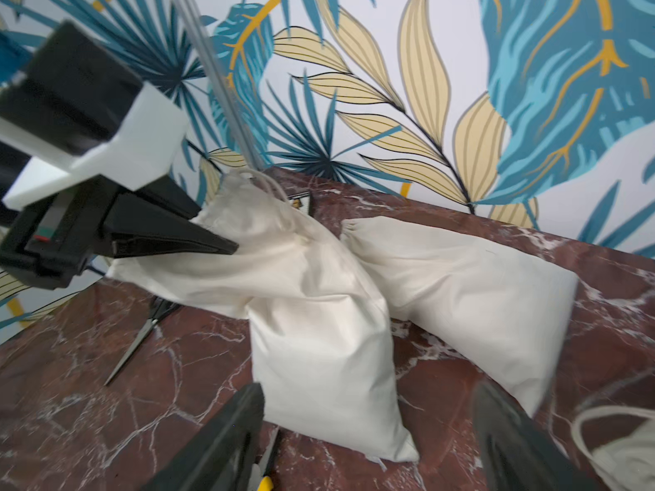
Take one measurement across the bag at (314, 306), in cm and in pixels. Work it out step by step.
Physical size ~ 13.9 cm
Edge pixels: (253, 374), (356, 261)
Size in pixels = sqrt((356 - 253)**2 + (374 - 261)**2) = 153 px
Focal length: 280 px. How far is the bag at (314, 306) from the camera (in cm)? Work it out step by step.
Depth = focal length * physical size / size in pixels = 280 * 13.9 / 153 = 25.4 cm
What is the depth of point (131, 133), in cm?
10.3
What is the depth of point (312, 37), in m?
0.529
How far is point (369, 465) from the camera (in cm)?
28.4
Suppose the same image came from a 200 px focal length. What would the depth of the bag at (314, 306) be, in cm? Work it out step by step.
Depth = focal length * physical size / size in pixels = 200 * 13.9 / 153 = 18.2 cm
